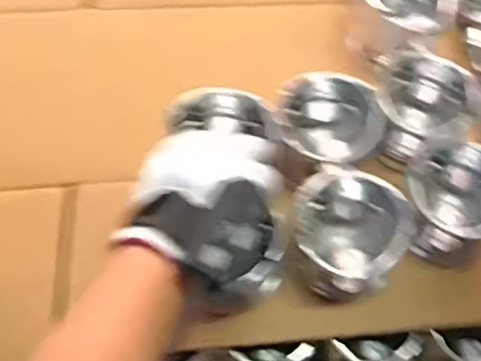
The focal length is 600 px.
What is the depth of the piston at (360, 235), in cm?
51.5
